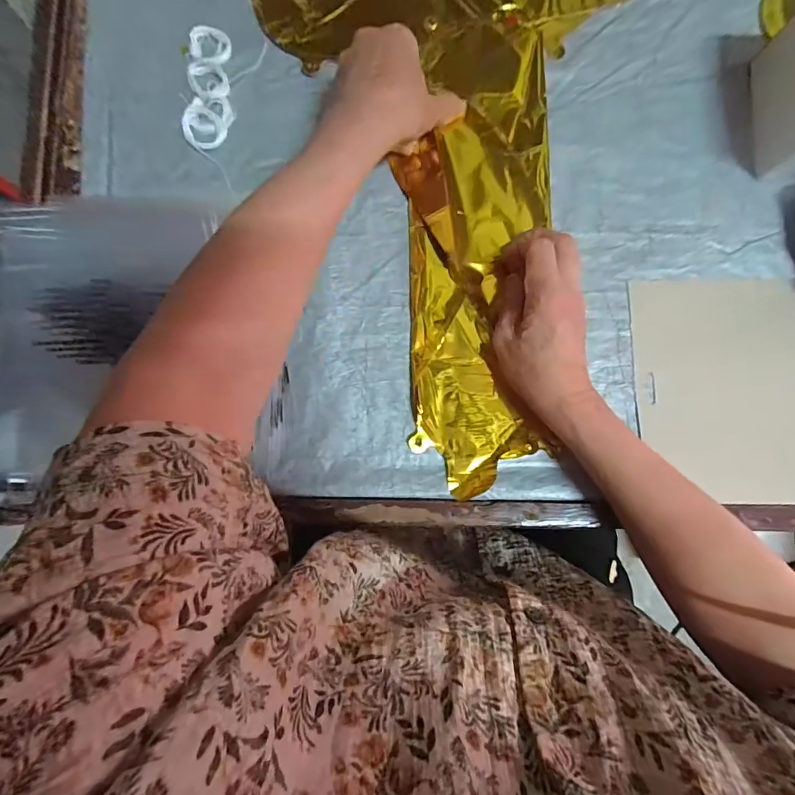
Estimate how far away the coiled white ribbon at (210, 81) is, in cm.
40.7
